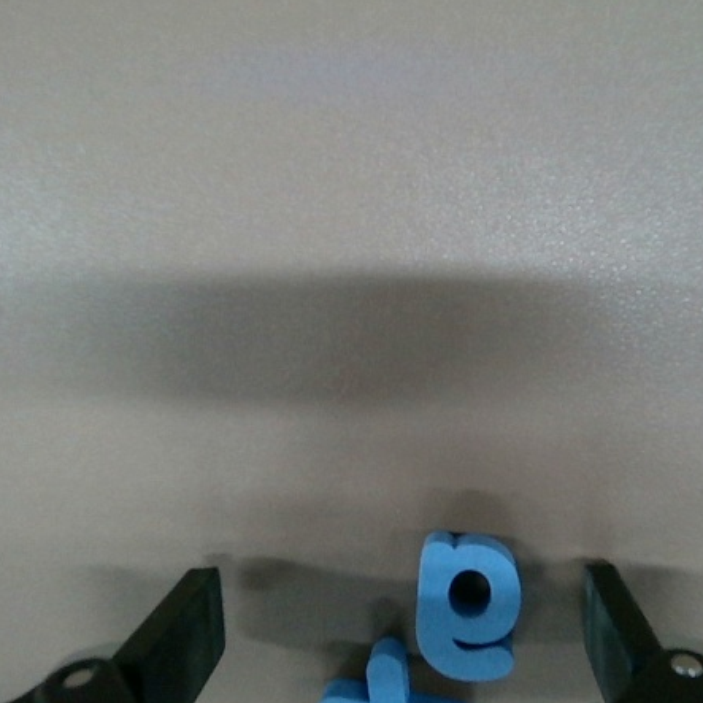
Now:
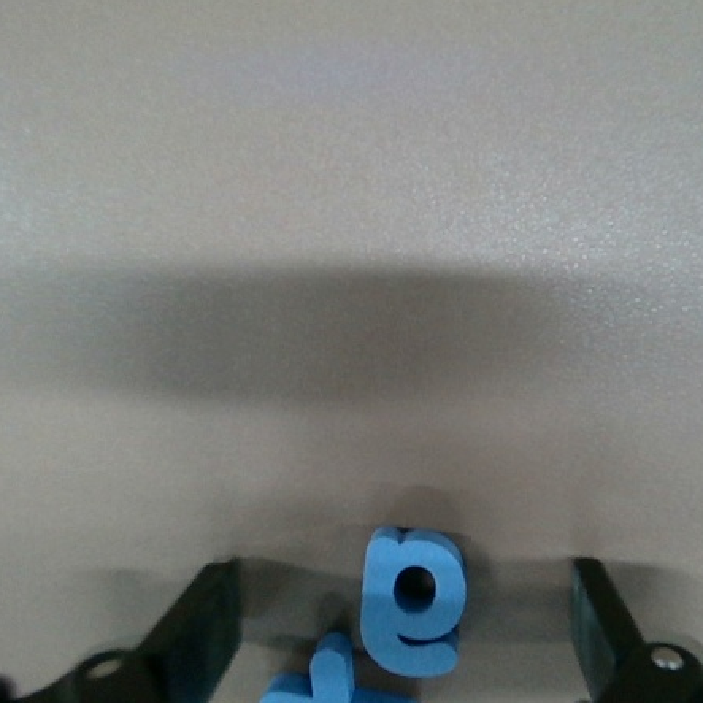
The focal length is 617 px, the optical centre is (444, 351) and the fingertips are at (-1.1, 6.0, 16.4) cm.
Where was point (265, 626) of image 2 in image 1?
[319, 631]
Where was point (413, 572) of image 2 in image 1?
[467, 576]
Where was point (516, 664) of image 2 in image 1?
[571, 668]
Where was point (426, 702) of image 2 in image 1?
out of view
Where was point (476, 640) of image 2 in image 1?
[531, 644]
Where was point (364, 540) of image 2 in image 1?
[417, 544]
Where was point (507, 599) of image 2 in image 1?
[559, 602]
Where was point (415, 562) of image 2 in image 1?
[469, 566]
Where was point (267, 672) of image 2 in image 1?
[322, 677]
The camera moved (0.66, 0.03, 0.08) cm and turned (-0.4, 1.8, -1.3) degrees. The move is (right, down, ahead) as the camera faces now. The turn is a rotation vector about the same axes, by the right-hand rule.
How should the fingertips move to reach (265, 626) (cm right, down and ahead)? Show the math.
In image 1: (319, 631)
Lens distortion: small
Corrected for the turn = (319, 631) rotated by (0.4, -1.8, 1.3) degrees = (293, 625)
Parallax in x = 293 − 265 = 28 px
Pixels from centre = 293 − 444 = -151 px
Depth = (focal length × move right − pixels from centre × move ahead) ÷ parallax = (617 × 0.66 − (-151) × 0.08) ÷ 28 = (407.22 − (-12.08)) ÷ 28 = 419.3 ÷ 28 = 15.0 cm
Right of the camera = (x − centre x) × depth ÷ focal length = (265 − 444) × 15.0 ÷ 617 = -4.4 cm
Down from the camera = (y − centre y) × depth ÷ focal length = (626 − 351) × 15.0 ÷ 617 = 6.7 cm
From the fingertips = (right, down, depth) − fingertips = (-4.4, 6.7, 15.0) − (-1.1, 6.0, 16.4) = (-3.3, 0.7, -1.4) cm
Between the fingers? maybe
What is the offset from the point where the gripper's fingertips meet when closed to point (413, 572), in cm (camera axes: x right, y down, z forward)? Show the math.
In image 1: (467, 576)
Lens distortion: small
Corrected for the turn = (467, 576) rotated by (0.4, -1.8, 1.3) degrees = (443, 571)
Parallax in x = 443 − 413 = 30 px
Pixels from centre = 443 − 444 = -1 px
Depth = (focal length × move right − pixels from centre × move ahead) ÷ parallax = (617 × 0.66 − (-1) × 0.08) ÷ 30 = (407.22 − (-0.08)) ÷ 30 = 407.3 ÷ 30 = 13.6 cm
Right of the camera = (x − centre x) × depth ÷ focal length = (413 − 444) × 13.6 ÷ 617 = -0.7 cm
Down from the camera = (y − centre y) × depth ÷ focal length = (572 − 351) × 13.6 ÷ 617 = 4.9 cm
From the fingertips = (right, down, depth) − fingertips = (-0.7, 4.9, 13.6) − (-1.1, 6.0, 16.4) = (0.4, -1.1, -2.8) cm
Between the fingers? maybe
